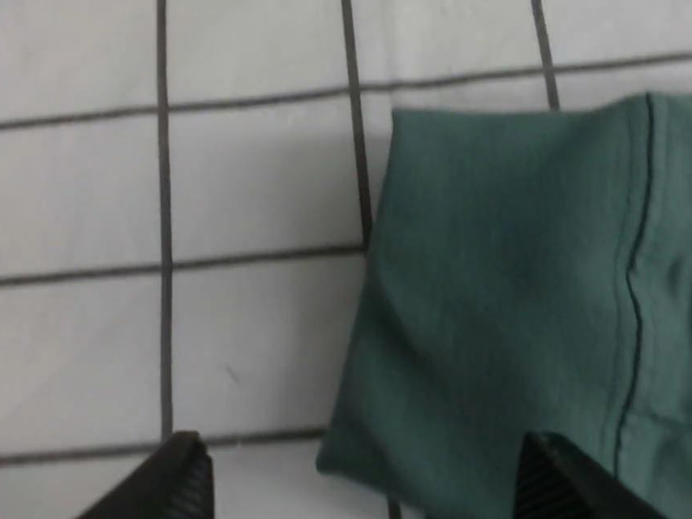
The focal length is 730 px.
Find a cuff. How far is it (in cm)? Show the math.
Location: (492, 285)
Opposite edges: (366, 276), (637, 336)
Size in pixels = sqrt((637 - 366)^2 + (336 - 276)^2) = 278 px
Physical size ≈ 6.1 cm
Depth = focal length * physical size / size in pixels = 730 * 6.1 / 278 = 16.0 cm
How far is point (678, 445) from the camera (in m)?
0.157
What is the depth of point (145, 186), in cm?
18.3
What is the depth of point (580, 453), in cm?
10.6
